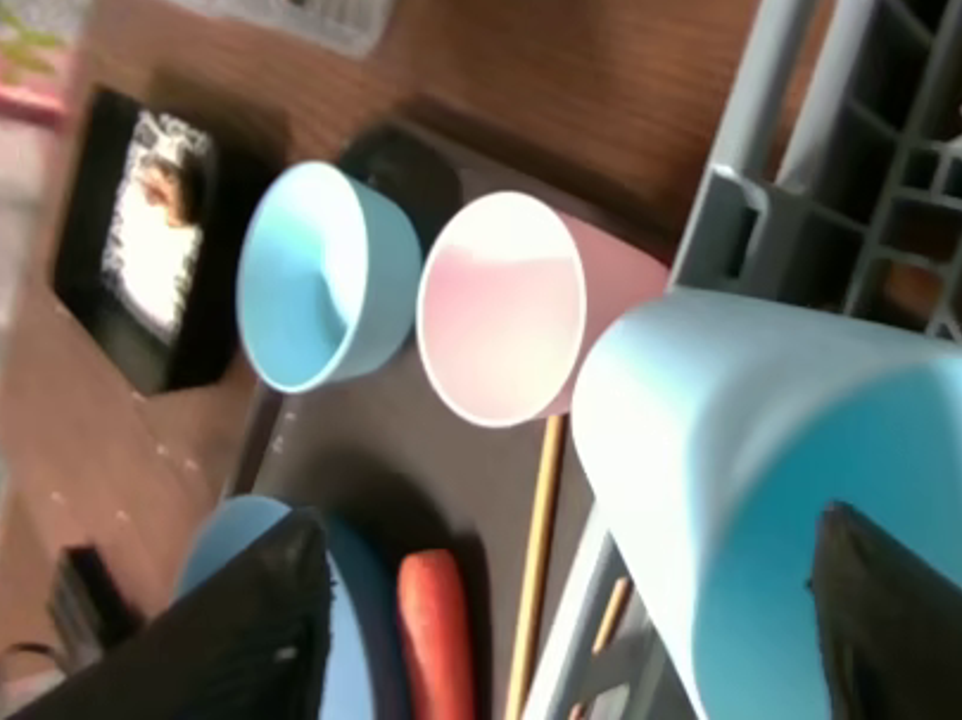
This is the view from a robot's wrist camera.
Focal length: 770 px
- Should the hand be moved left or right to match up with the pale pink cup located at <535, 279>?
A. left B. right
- A
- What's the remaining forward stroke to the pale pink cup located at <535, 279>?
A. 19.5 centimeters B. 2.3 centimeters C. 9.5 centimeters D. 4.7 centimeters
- A
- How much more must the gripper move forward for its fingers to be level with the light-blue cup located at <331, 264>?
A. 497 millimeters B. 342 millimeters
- B
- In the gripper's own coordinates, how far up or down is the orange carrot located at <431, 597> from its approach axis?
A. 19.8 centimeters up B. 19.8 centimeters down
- B
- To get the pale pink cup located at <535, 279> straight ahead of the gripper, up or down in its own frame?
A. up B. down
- B
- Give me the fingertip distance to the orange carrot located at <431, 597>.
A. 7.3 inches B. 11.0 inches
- B
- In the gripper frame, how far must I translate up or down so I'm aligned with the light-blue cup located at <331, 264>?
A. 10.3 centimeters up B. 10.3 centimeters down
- B
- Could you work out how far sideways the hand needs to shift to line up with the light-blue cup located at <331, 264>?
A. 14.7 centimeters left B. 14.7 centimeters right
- A
